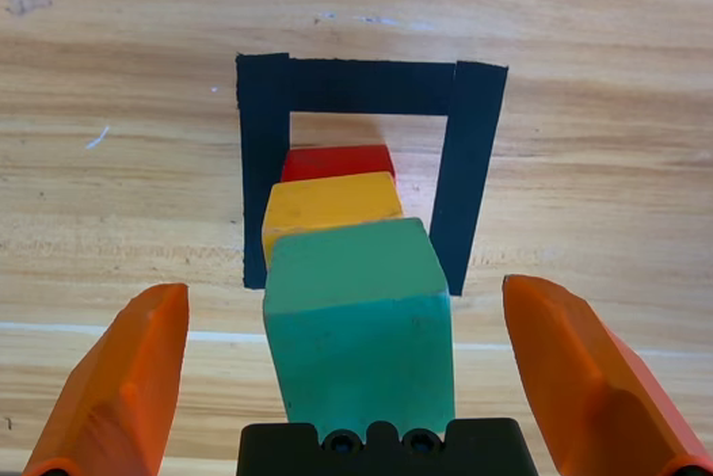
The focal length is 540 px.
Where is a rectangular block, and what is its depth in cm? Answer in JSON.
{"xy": [358, 299], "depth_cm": 11.2}
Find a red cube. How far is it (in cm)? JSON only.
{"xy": [336, 160], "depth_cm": 20.6}
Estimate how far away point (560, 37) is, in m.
0.194
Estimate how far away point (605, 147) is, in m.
0.214
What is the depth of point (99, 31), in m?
0.198
